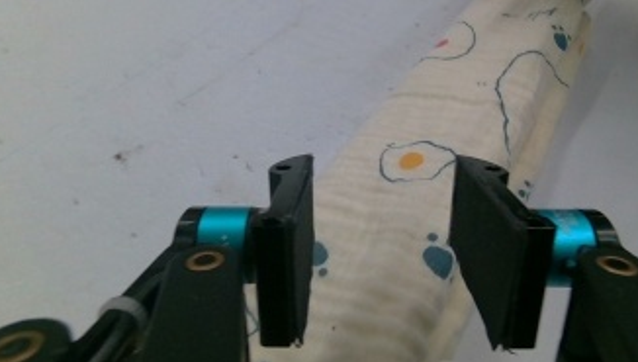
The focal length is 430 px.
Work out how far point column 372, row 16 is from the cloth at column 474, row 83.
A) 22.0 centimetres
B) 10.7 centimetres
B)
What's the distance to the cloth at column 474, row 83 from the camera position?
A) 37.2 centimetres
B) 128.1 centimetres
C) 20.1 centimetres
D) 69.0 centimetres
C)
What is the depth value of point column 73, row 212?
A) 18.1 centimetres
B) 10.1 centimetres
A)
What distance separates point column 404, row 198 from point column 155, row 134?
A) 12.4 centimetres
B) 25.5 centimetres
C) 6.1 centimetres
A)
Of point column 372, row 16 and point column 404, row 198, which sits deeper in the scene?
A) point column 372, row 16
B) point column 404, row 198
A)
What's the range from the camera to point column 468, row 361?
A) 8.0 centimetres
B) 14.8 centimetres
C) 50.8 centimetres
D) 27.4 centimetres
B)
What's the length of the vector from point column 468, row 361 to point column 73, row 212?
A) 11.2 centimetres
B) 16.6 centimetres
B)
